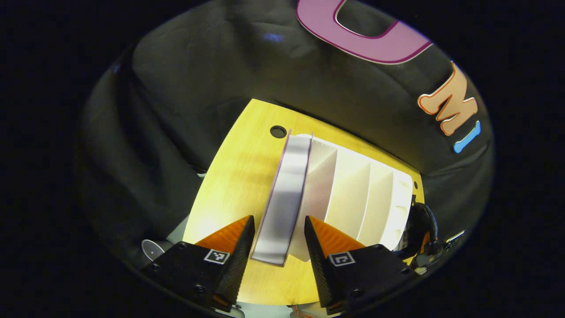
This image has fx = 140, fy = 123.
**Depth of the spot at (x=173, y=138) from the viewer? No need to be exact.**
Close to 0.45 m.

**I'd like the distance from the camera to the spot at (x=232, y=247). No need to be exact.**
0.08 m or so.

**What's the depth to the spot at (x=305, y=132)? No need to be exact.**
Estimated at 0.48 m.

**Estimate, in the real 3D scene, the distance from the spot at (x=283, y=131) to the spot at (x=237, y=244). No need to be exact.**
I get 0.41 m.

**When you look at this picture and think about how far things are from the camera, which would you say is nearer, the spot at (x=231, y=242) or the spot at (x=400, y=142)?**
The spot at (x=231, y=242) is closest.

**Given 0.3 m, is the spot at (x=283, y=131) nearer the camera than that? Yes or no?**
No

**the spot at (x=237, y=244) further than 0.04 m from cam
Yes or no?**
Yes

